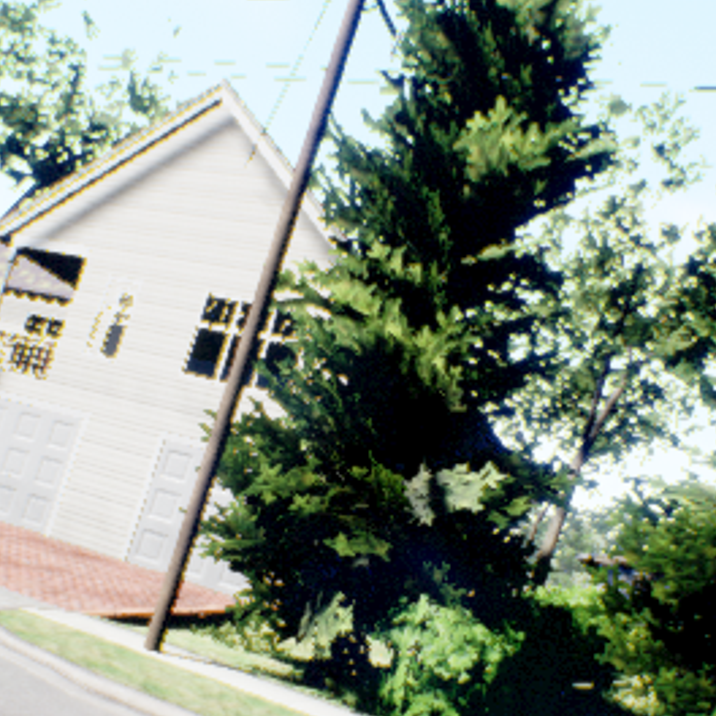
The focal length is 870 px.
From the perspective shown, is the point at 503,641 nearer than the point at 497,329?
Yes

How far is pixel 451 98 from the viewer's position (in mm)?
13264

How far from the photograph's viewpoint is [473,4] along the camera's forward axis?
13058 millimetres

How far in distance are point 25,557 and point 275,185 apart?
32.5 feet

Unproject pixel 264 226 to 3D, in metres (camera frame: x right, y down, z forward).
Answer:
(-2.14, -2.86, 20.24)

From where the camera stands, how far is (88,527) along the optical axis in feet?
62.9

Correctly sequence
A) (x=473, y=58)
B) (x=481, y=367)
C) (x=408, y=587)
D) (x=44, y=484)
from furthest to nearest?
(x=44, y=484)
(x=473, y=58)
(x=481, y=367)
(x=408, y=587)

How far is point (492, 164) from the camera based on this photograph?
11.9 metres

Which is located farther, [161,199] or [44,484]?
[161,199]

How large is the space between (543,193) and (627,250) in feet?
59.2

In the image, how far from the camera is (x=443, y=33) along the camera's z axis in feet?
42.0

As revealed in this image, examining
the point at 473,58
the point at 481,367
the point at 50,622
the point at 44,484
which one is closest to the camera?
the point at 50,622

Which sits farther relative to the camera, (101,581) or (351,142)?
(101,581)

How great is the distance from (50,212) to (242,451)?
46.3 ft

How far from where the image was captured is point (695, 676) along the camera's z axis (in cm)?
940

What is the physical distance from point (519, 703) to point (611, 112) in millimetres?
23772

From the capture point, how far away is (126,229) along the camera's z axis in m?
21.6

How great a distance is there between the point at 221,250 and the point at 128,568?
751cm

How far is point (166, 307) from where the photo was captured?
2042 centimetres

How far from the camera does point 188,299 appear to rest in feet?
66.6

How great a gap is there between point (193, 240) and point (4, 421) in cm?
643

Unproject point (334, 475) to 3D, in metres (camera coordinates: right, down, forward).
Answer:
(-0.35, 1.81, 12.81)

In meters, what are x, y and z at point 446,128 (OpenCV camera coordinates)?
(1.24, -3.15, 12.86)
